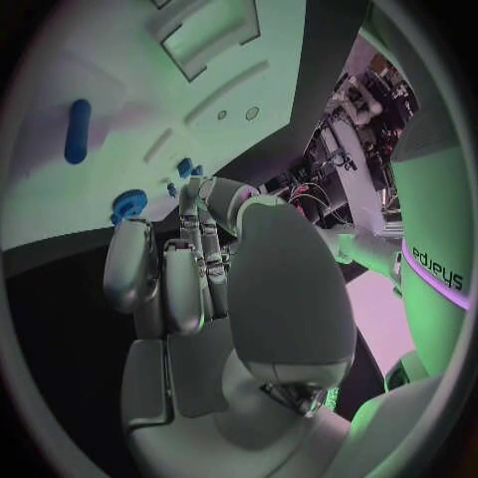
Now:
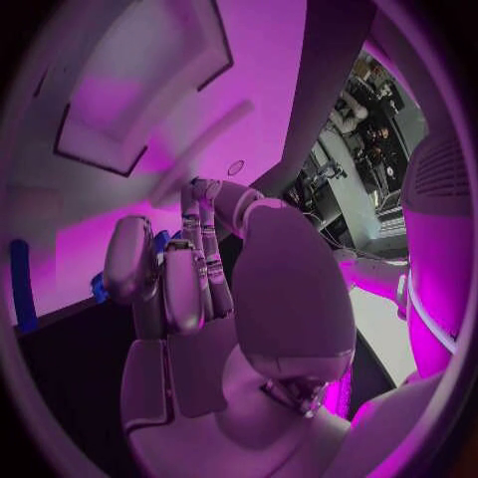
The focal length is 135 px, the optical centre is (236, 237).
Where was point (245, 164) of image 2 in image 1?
[260, 112]
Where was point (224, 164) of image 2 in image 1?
[244, 107]
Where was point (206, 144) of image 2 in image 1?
[235, 85]
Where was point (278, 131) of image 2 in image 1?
[287, 92]
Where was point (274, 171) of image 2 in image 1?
[283, 134]
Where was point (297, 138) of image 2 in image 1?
[304, 104]
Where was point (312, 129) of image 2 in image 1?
[317, 100]
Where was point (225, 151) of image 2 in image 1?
[246, 95]
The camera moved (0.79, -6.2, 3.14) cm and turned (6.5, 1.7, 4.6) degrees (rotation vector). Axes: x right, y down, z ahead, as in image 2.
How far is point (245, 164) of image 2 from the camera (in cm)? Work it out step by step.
In image 1: (260, 112)
Lens distortion: too large to triangulate
Estimated depth ≈ 16.6 cm
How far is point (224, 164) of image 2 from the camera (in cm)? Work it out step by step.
In image 1: (244, 107)
Lens distortion: too large to triangulate
Estimated depth ≈ 13.4 cm
